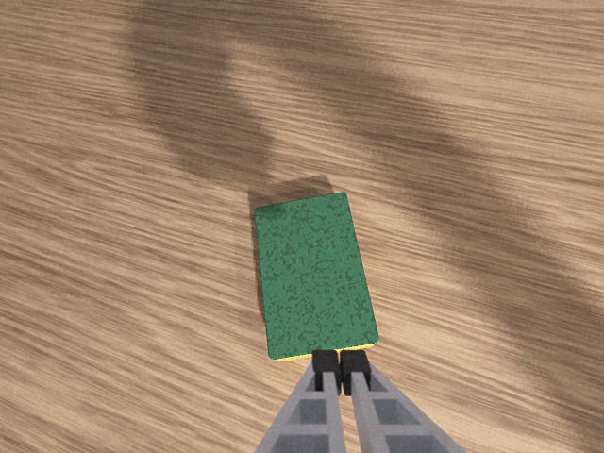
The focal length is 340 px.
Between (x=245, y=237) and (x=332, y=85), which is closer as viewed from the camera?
(x=245, y=237)

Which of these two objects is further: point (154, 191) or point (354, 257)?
point (154, 191)

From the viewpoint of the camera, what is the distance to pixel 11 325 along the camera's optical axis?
0.292m

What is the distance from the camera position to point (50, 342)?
282mm

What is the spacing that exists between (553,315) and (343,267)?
15.7cm

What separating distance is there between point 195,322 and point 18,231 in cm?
20.6

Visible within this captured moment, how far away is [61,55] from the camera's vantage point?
1.394ft

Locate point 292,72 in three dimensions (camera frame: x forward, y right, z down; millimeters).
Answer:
(371, -11, -166)

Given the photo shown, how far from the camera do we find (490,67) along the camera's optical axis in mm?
344

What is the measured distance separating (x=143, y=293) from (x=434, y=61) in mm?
358

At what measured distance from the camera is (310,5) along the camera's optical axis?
0.411 meters

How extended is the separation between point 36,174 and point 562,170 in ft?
1.631

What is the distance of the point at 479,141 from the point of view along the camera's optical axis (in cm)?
31.2

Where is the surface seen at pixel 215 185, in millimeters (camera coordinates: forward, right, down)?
(325, -81, -39)

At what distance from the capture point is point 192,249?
0.301m

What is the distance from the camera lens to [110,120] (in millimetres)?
373

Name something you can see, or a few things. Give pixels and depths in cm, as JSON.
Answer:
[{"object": "sponge", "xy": [312, 278], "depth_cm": 23.9}]

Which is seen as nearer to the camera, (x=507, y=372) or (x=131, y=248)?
(x=507, y=372)
